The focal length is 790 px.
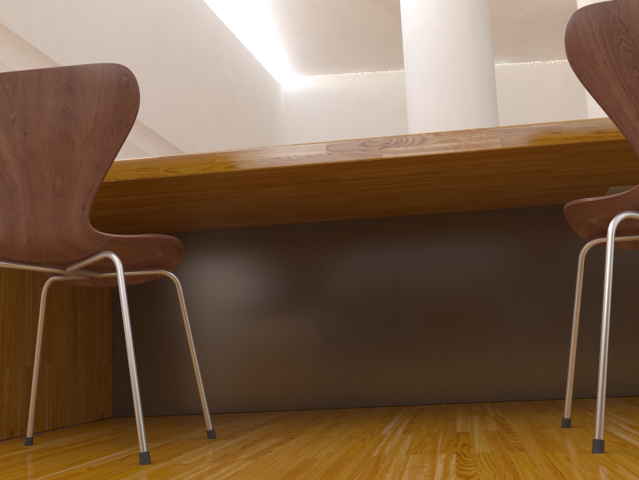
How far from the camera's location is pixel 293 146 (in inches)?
66.5

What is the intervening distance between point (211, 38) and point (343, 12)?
1.42 m

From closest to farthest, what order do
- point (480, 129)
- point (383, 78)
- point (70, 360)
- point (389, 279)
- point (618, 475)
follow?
point (618, 475) → point (480, 129) → point (70, 360) → point (389, 279) → point (383, 78)

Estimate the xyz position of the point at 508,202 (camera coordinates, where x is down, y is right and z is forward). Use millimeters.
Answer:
(-105, 537, 2229)

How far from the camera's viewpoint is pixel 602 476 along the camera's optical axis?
95 centimetres

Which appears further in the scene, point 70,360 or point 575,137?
point 70,360

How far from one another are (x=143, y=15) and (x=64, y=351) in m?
2.84

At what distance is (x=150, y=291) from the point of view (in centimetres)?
247

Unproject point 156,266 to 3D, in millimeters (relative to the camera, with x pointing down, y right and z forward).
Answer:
(55, -341, 1670)

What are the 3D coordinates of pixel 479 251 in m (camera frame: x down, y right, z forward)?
(0.03, 0.47, 2.31)

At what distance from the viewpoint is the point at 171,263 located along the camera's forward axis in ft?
5.48

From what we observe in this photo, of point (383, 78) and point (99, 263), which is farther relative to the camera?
point (383, 78)

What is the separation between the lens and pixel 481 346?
2.27 m

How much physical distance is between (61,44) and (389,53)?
4670mm

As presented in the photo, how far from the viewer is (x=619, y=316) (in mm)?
2217

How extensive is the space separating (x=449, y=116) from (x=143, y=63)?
1.88m

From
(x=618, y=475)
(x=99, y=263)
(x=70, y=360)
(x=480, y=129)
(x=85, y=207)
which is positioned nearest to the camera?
(x=618, y=475)

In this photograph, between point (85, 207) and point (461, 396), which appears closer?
point (85, 207)

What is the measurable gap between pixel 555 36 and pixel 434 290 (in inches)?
225

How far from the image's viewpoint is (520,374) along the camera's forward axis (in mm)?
2244

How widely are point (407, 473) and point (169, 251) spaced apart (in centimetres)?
73

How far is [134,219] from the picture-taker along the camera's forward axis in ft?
7.27

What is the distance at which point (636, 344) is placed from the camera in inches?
86.6
